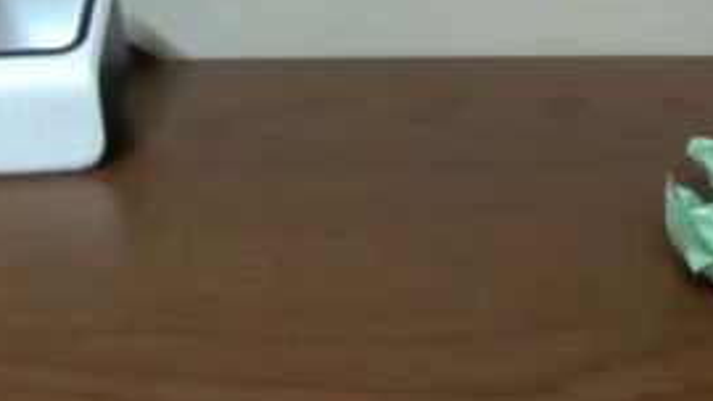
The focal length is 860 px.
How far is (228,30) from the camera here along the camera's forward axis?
60.8cm

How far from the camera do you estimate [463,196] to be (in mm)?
453

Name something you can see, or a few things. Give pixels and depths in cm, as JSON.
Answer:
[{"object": "scanner", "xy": [33, 67], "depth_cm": 45.8}]

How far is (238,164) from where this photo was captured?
48.9cm

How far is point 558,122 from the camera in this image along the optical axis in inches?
20.43

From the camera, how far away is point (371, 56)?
1.996ft

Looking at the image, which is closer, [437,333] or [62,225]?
[437,333]

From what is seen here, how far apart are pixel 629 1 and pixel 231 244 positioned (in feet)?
1.073

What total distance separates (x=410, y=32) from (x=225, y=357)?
0.316 m

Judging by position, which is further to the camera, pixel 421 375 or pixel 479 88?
pixel 479 88

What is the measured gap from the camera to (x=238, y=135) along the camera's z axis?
52.0 centimetres

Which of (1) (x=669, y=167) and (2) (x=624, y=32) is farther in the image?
(2) (x=624, y=32)

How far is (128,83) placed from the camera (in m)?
0.590

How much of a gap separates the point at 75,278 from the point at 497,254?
198 millimetres

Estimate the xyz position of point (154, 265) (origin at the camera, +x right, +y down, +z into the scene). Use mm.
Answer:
(-95, 31, 413)

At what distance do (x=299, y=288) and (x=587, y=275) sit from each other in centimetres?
13.2

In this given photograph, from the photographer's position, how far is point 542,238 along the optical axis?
417 millimetres

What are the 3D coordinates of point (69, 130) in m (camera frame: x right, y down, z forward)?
(-0.154, -0.038, 0.470)
